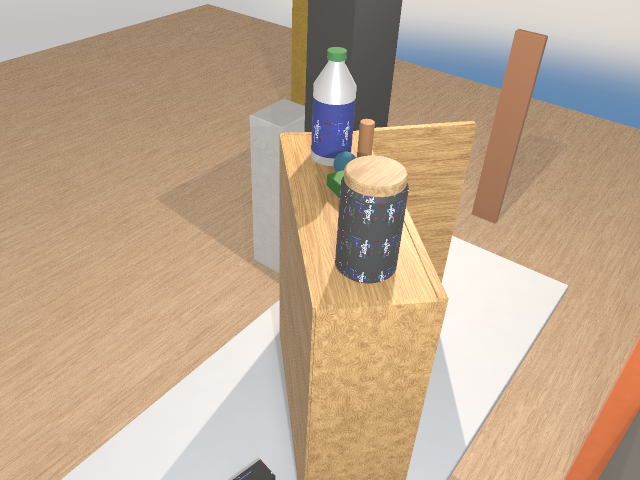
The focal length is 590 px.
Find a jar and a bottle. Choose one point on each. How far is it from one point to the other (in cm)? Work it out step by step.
Jar: pixel (371, 218), depth ≈ 69.8 cm
Bottle: pixel (333, 109), depth ≈ 94.2 cm
Gap in the image plane ≈ 18.7 cm
Depth gap = 94.2 - 69.8 = 24.4 cm
Distance = √(gap in the image plane² + depth gap²) = √(18.7² + 24.4²) = 30.7 cm
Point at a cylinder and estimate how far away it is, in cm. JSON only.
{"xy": [365, 137], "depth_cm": 97.7}
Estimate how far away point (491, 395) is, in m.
1.277
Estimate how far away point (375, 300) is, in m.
0.743
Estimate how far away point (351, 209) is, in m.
0.704
